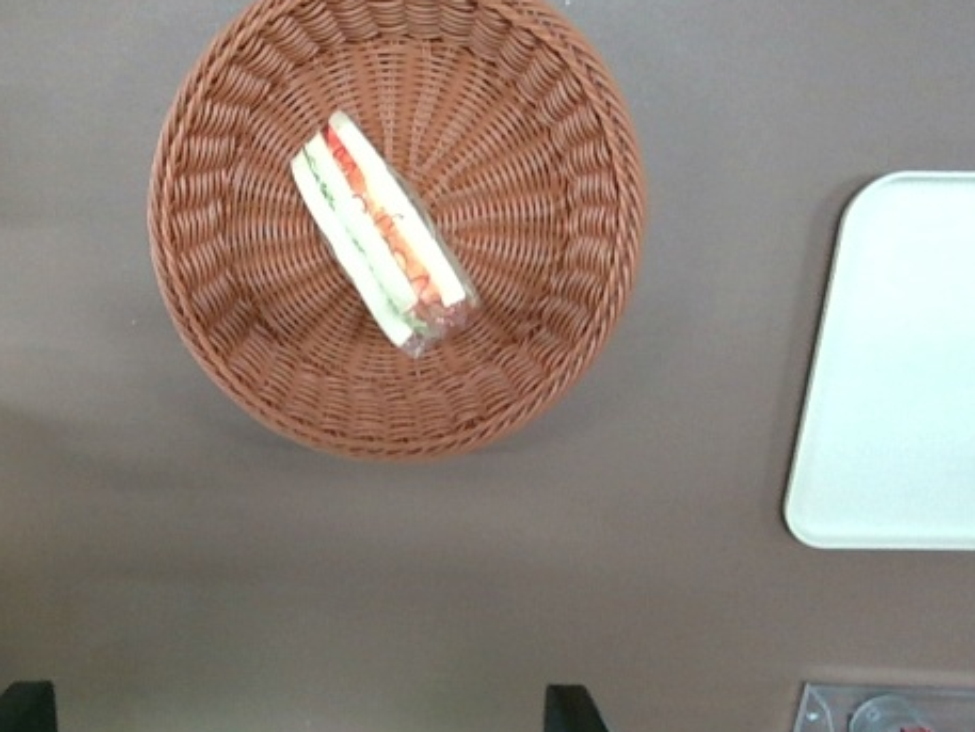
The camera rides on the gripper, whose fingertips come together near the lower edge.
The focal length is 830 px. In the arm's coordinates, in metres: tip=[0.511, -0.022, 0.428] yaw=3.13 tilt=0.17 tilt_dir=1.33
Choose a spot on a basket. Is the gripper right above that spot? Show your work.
Basket: at (474, 88)
Spot straight below the gripper: (369, 310)
Gap right in the image ~ 0.064 m
Gap up in the image ~ 0.135 m
Image right, in the arm's axes = (cos(yaw), sin(yaw)) = (cos(3.13), sin(3.13)) = (-1.000, 0.012)
Image up, in the arm's axes = (-sin(yaw), cos(yaw)) = (-0.012, -1.000)
Move = gap right * image right + gap up * image up = 0.064 * (-1.000, 0.012) + 0.135 * (-0.012, -1.000) = (-0.066, -0.134) m
Goal = tip + move = (0.511, -0.022) + (-0.066, -0.134) = (0.445, -0.156) m
Distance to move = sqrt((-0.066)**2 + (-0.134)**2) = 0.149 m
Lined up (within 0.02 m)? 0.149 >= 0.02, so no
